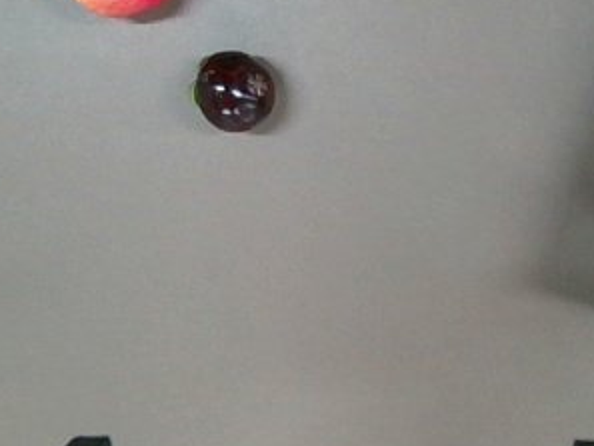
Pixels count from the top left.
Tell me the distance from the viewpoint to the spot at (33, 51). Answer in inches. Roughly is fine.
26 in
Depth reading at the spot at (197, 63)? Answer in inches. Roughly is fine.
25 in
Give me the range from the camera to the spot at (163, 383). Answer in inches. Roughly is fine.
27 in
Depth of the spot at (563, 237) from the viewer? Answer in inches. Roughly is fine.
24 in
Say the depth of the spot at (381, 225). Answer in inches. Roughly is fine.
25 in
how far away is the spot at (23, 131) from the camera in this shot
Answer in inches. Roughly is fine.
26 in
Guess how far the spot at (73, 415) is from the lens. Answer in inches. Roughly is fine.
28 in
